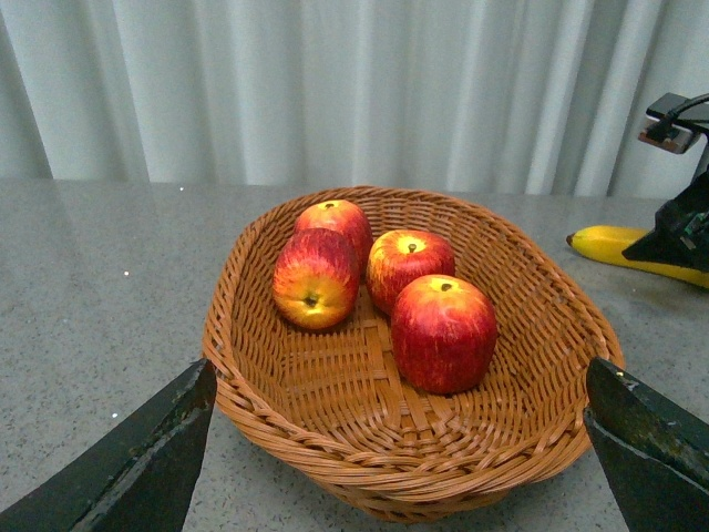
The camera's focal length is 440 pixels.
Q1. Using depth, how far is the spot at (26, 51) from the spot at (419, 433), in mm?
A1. 699 millimeters

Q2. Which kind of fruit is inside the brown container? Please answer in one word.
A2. Apples

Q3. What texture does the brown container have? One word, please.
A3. Woven

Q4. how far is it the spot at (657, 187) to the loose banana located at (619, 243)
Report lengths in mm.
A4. 291 millimeters

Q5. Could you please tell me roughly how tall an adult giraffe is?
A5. About 5 metres

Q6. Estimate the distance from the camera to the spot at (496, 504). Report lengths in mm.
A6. 231 millimeters

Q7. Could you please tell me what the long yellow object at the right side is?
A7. A banana

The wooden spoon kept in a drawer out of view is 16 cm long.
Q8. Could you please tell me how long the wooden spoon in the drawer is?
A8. 16 cm

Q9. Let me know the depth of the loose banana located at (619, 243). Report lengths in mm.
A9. 455 millimeters

